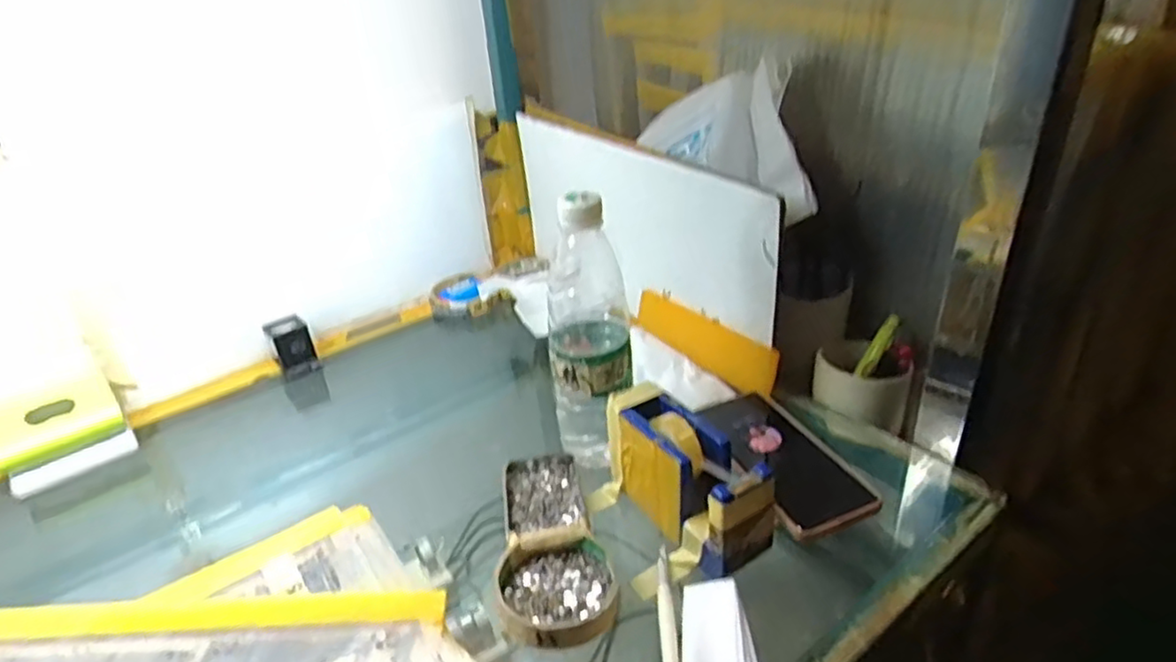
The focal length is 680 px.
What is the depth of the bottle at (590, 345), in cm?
53.2
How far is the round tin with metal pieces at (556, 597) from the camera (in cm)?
44.9
